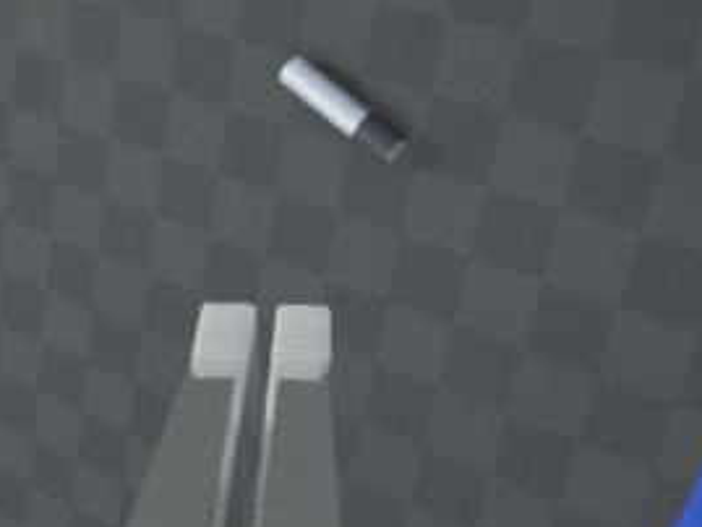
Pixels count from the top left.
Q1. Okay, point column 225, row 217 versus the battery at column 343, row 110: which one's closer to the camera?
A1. The battery at column 343, row 110

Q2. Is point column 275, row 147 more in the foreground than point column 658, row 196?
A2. No

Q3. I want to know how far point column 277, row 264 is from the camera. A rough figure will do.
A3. 32cm

